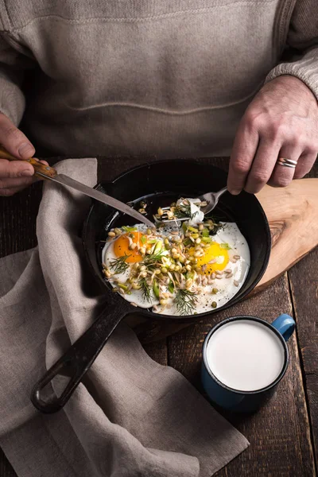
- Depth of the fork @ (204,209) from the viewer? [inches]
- Its depth is about 36.8 inches.
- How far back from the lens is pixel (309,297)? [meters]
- It's about 0.909 meters away.
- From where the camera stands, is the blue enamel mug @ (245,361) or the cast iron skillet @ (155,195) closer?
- I'd say the blue enamel mug.
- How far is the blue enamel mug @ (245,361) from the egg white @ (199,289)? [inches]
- Close to 4.2 inches.
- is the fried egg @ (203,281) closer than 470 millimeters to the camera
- No
